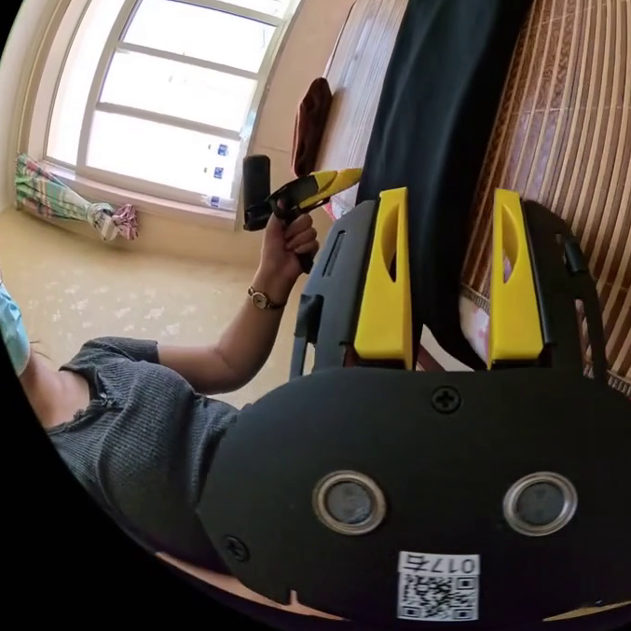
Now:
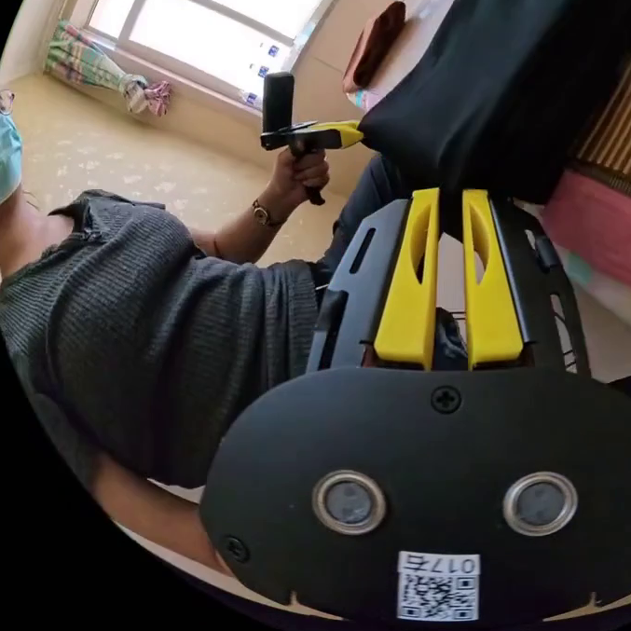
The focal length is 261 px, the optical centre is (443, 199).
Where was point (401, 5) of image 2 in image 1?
[322, 81]
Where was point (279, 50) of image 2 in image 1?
[228, 148]
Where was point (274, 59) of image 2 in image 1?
[225, 157]
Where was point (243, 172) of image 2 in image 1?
[226, 277]
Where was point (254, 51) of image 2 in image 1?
[205, 154]
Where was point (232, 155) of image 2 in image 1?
[211, 261]
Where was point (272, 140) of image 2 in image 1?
moved
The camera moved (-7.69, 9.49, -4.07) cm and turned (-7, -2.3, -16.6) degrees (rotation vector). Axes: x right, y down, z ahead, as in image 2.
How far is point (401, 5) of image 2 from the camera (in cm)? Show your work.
In image 1: (322, 81)
Lens distortion: too large to triangulate
Depth by eye ≈ 69.3 cm
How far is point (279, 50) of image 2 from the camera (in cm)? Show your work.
In image 1: (228, 148)
Lens distortion: too large to triangulate
Depth by eye ≈ 125.9 cm
